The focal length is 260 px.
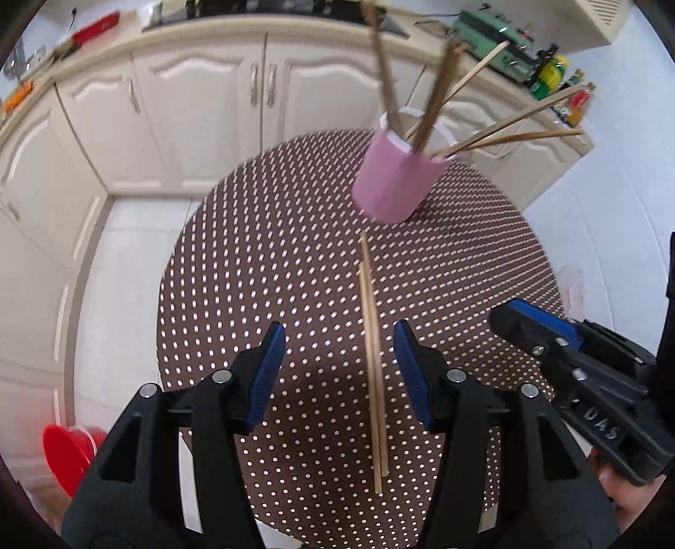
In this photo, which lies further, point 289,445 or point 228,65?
point 228,65

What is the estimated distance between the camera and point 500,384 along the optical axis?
23.9cm

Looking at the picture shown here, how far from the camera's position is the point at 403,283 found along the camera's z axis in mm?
271

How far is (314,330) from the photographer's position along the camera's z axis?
9.04 inches

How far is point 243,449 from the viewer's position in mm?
169

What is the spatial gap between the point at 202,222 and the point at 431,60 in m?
0.634

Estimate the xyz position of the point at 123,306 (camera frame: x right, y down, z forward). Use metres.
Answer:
(-0.856, 0.180, 0.756)

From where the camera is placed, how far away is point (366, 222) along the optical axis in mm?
292

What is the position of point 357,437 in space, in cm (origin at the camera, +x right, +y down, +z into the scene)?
(1.6, 15.7, 19.3)

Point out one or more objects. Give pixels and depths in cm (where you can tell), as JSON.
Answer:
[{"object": "round brown dotted table", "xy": [252, 253], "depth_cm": 24.8}, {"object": "pink cup", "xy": [394, 186], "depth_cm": 24.2}, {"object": "red bucket", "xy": [68, 455]}]

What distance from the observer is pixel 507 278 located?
0.307 metres

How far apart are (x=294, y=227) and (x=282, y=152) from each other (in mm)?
118

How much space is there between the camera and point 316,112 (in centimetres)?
65.2

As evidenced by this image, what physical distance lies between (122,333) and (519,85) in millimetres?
1784

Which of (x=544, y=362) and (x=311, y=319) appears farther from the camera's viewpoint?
(x=311, y=319)

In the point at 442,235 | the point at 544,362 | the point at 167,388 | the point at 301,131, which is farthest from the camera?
the point at 301,131

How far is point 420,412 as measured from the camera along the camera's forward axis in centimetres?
7.4

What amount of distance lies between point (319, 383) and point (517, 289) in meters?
0.292
